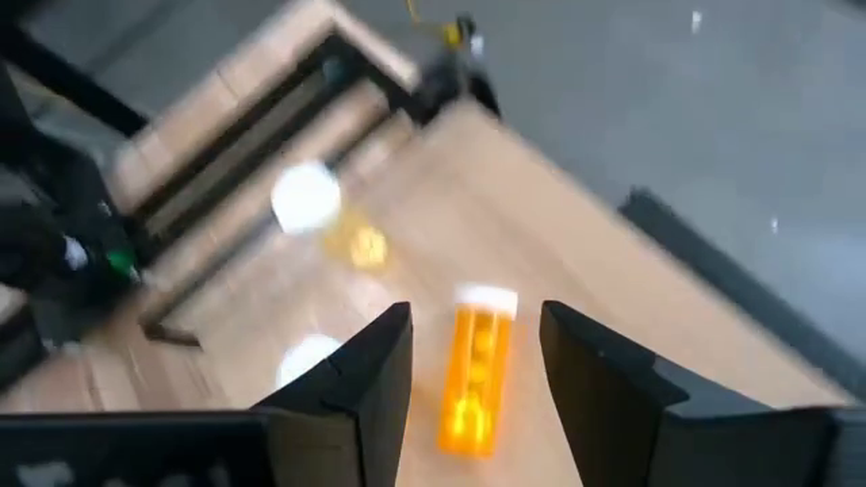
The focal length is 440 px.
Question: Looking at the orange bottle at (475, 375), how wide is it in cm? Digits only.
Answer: 2.4

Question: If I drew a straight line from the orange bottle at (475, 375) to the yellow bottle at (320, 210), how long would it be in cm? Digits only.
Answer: 8.8

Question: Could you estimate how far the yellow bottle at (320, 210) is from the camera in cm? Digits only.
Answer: 16.5

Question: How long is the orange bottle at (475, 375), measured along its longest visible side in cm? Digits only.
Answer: 6.9

